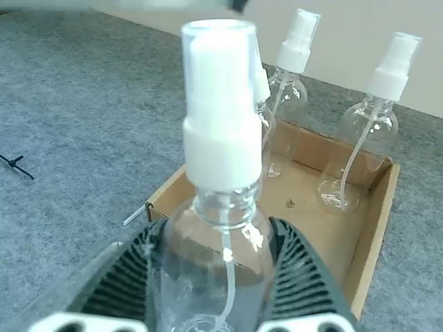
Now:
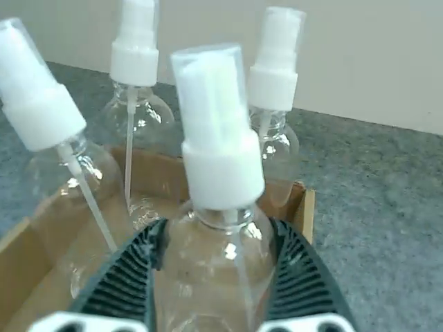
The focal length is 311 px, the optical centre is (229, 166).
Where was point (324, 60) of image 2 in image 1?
[425, 62]
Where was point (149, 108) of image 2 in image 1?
[294, 87]
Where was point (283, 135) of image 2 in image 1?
[388, 118]
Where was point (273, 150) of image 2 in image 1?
[380, 127]
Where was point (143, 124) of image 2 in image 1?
[287, 98]
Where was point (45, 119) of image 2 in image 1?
[254, 88]
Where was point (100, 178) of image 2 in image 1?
[265, 127]
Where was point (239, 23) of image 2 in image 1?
[353, 22]
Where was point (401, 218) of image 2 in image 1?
out of view
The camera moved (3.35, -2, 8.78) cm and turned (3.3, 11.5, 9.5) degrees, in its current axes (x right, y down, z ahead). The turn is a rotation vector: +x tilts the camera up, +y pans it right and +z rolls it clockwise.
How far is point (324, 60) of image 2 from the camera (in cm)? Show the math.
Same point in image 1: (425, 62)
Lens distortion: small
With the camera's turn undone = (425, 62) rotated by (-3.3, -11.5, -9.5) degrees = (329, 67)
Parallax in y = 67 − 60 = 7 px, too small to triangulate
Depth by eye ≈ 33.9 cm
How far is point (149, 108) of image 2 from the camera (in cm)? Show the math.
Same point in image 1: (294, 87)
Lens distortion: small
With the camera's turn undone = (294, 87) rotated by (-3.3, -11.5, -9.5) degrees = (219, 103)
Parallax in x = 219 − 149 = 70 px
Pixels from centre = 219 − 229 = -10 px
Depth = (focal length × move right − pixels from centre × move ahead) / parallax = (311 × 3.35 − (-10) × 8.78) / 70 = (1041.85 − (-87.8)) / 70 = 1129.65 / 70 = 16.1 cm
